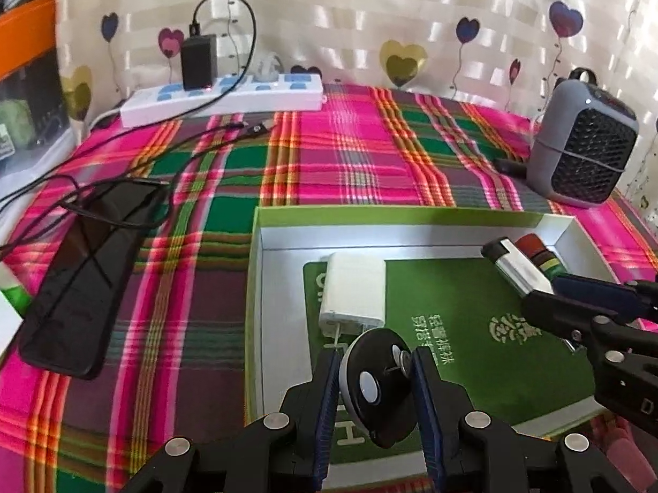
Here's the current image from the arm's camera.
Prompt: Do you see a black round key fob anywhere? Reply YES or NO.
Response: YES

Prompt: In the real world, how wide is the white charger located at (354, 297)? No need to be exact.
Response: 0.03 m

